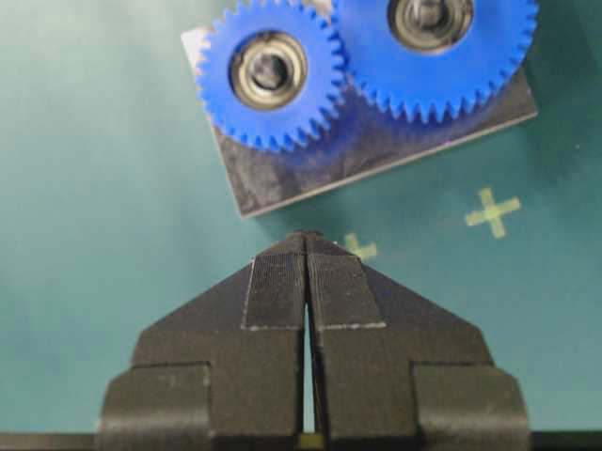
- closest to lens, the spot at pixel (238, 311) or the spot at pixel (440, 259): the spot at pixel (238, 311)
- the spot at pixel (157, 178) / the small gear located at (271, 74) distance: 4.2 inches
